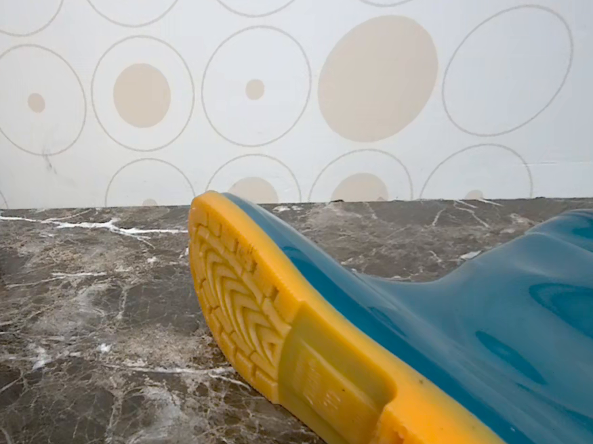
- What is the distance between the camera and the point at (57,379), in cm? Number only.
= 24.7
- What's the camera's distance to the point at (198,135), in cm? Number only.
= 47.2
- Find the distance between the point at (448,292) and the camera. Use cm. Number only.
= 28.5
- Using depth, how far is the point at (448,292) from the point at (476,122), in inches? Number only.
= 10.9
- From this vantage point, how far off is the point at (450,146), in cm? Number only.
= 52.4
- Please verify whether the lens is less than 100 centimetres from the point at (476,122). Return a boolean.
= True
